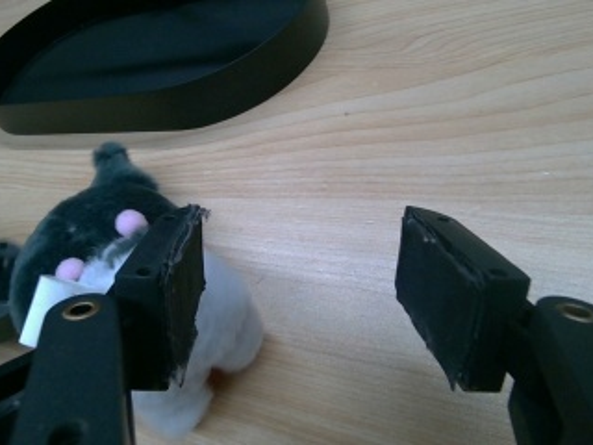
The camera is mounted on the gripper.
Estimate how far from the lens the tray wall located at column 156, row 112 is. 0.22 m
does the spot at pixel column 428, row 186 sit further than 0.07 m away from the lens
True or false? true
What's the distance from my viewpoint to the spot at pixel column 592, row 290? 0.13 m
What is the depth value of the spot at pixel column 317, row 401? 0.13 m
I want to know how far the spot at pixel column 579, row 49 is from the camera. 0.18 m
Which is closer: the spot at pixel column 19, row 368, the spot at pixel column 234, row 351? the spot at pixel column 19, row 368
